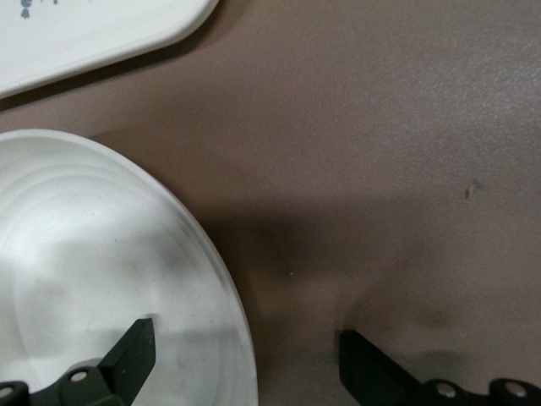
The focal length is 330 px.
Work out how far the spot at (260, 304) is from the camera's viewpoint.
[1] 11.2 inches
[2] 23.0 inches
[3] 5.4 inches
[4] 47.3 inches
3
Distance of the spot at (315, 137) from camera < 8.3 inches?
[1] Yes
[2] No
1
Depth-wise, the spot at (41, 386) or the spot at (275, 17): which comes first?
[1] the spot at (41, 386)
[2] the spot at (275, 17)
2
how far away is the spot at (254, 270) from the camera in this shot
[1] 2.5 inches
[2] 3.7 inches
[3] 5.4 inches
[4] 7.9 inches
3
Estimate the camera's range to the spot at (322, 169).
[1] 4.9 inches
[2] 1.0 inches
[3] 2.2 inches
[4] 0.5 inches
1
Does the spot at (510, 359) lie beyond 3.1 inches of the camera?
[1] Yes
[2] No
1
